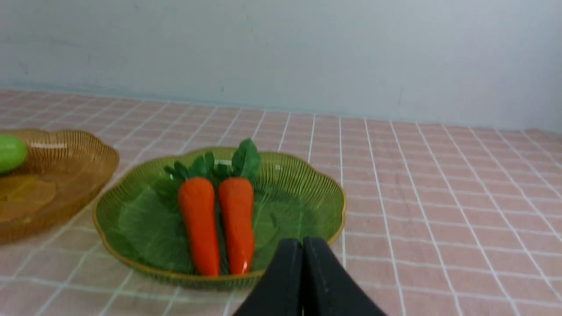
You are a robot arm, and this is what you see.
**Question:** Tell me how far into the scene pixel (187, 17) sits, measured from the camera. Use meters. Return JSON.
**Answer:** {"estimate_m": 0.729}

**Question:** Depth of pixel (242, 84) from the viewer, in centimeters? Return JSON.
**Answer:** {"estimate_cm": 77.7}

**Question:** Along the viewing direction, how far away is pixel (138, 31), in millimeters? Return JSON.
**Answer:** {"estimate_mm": 752}

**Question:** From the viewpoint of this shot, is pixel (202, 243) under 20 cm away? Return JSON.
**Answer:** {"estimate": false}

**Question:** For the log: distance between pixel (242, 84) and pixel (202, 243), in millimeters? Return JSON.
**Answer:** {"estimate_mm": 474}

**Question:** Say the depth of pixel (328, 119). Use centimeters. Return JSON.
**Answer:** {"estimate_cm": 74.8}

